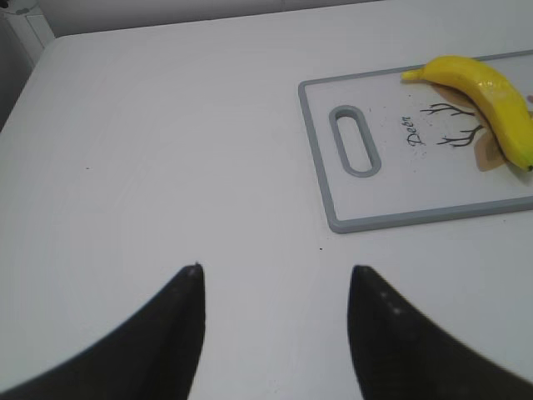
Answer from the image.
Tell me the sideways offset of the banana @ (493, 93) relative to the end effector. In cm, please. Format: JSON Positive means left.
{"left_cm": -23.3}
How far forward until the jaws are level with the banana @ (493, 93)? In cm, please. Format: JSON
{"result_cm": 34.3}
